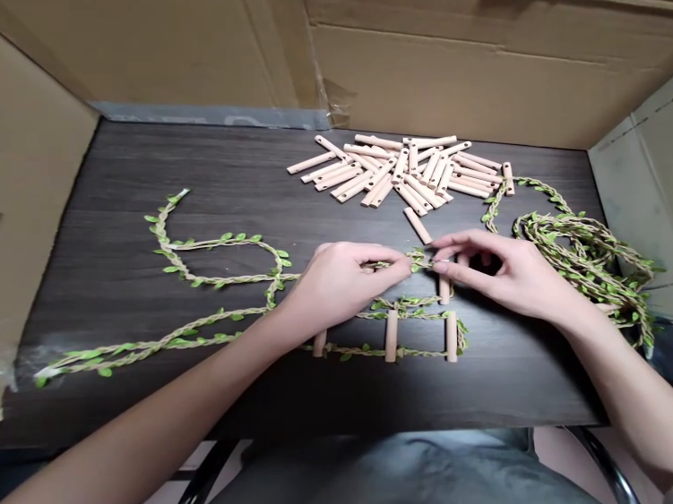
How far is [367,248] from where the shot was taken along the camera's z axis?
0.248 metres

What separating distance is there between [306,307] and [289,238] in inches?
5.08

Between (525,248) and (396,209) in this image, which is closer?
(525,248)

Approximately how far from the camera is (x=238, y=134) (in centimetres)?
38.2

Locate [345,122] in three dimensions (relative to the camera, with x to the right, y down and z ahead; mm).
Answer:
(11, -212, 352)

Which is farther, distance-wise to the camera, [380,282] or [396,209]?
[396,209]

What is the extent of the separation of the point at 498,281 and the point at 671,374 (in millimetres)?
214

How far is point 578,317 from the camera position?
0.191 metres

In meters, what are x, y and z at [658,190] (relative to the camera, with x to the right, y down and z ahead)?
(0.326, -0.083, 0.218)

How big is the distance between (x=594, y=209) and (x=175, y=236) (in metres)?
0.484

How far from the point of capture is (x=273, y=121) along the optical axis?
1.212ft

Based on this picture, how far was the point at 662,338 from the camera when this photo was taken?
21.6 centimetres

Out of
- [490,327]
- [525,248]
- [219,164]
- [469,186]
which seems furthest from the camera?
[219,164]

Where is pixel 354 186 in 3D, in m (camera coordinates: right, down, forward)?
(0.021, -0.100, 0.328)

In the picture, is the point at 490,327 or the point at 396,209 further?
the point at 396,209

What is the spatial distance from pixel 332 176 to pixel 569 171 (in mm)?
307

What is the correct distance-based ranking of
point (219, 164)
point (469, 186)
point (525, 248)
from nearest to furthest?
point (525, 248) → point (469, 186) → point (219, 164)

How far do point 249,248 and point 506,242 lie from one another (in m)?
0.256

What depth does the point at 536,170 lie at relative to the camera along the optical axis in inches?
12.39

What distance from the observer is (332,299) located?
0.752ft

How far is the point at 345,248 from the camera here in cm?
24.1

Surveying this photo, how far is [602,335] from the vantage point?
0.185m

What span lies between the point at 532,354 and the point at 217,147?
0.466m
